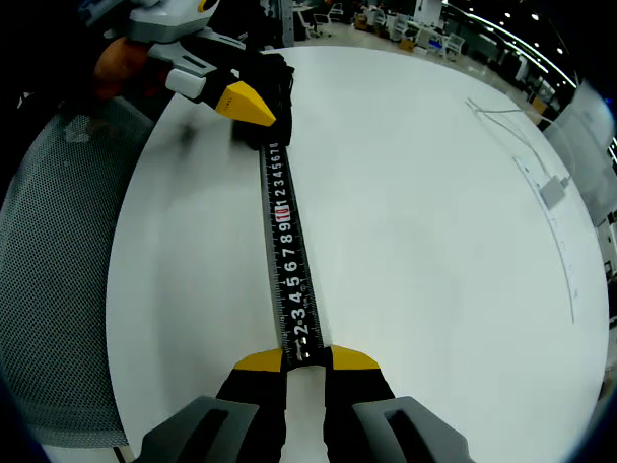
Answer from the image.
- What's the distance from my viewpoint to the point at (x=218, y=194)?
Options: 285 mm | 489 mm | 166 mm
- 166 mm
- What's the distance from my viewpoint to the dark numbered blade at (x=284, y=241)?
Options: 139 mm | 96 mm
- 139 mm
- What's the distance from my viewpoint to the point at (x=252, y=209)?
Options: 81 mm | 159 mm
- 159 mm
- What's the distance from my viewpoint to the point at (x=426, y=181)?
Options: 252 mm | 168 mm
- 168 mm
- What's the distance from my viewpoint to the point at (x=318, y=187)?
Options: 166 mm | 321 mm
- 166 mm
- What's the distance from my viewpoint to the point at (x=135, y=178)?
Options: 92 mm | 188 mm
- 188 mm
